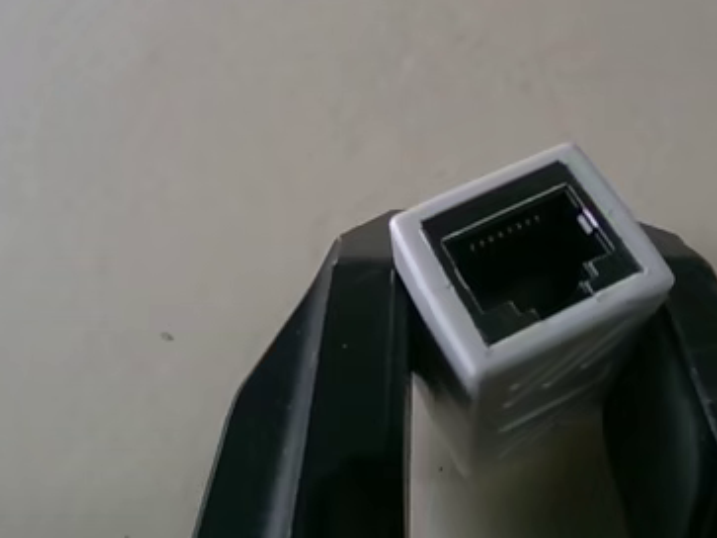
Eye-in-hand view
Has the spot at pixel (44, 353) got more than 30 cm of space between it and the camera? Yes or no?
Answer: No.
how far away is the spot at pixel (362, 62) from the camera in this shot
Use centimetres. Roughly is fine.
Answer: Depth: 14 cm.
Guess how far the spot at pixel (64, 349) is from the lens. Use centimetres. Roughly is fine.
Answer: Maybe 11 cm.
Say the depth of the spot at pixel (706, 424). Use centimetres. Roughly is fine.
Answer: It's roughly 6 cm from the lens.
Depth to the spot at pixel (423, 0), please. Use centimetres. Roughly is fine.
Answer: Its depth is about 15 cm.
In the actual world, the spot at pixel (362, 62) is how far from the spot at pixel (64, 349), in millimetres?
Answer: Close to 69 mm.
